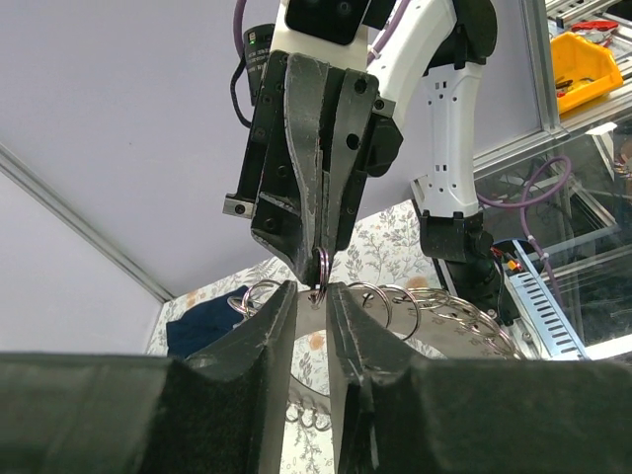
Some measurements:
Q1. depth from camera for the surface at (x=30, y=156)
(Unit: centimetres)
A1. 80.3

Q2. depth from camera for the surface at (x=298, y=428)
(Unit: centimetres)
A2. 58.6

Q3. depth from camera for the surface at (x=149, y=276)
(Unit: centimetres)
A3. 103.5

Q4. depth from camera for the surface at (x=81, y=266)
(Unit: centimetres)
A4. 88.1

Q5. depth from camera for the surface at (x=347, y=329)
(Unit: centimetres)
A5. 9.5

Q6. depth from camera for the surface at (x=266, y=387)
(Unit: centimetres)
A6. 6.9

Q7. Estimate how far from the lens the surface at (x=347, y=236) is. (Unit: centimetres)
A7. 23.2

